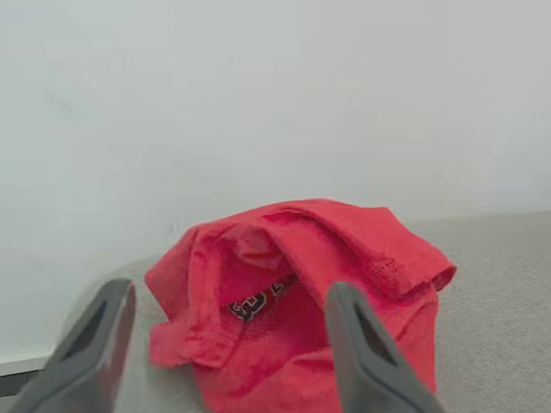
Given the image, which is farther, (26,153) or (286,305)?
(26,153)

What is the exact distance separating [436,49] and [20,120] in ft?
1.90

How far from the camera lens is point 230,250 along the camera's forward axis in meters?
0.28

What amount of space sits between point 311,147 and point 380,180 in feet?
0.47

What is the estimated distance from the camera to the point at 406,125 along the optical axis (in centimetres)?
78.8

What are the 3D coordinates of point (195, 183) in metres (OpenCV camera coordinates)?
(-0.115, -0.033, 0.686)

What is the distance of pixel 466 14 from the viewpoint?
750mm

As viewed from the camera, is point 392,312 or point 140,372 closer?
point 392,312

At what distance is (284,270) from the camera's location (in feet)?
0.91

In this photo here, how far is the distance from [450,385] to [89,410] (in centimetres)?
25.4

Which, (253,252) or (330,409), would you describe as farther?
(253,252)

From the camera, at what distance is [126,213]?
66.3 centimetres

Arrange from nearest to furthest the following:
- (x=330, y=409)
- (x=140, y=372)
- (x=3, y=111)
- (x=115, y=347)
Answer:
(x=115, y=347) < (x=330, y=409) < (x=140, y=372) < (x=3, y=111)

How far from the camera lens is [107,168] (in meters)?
0.63

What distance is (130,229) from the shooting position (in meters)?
0.68

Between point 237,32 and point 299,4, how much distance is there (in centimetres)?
8.9

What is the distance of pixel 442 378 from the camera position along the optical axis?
0.29 m

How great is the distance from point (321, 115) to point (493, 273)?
38.7cm

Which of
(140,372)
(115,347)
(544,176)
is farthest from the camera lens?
(544,176)

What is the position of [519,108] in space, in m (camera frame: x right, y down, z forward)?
(0.403, -0.162, 0.861)

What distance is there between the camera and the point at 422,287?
9.89 inches

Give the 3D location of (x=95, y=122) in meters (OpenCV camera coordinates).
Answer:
(-0.225, -0.105, 0.604)

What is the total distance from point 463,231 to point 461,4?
0.41 metres
